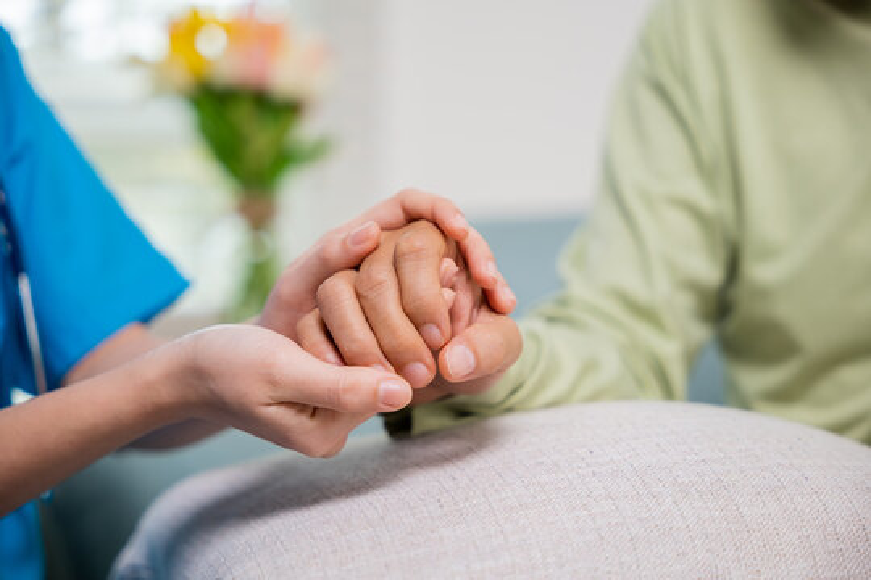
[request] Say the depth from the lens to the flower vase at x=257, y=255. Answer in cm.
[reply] Around 165.4 centimetres
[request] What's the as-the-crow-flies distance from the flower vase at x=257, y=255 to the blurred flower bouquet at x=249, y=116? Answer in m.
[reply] Around 0.198 metres
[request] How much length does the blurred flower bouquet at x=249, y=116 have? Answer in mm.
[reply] Around 388 millimetres
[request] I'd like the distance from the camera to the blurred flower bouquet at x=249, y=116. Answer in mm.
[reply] Around 1577 millimetres
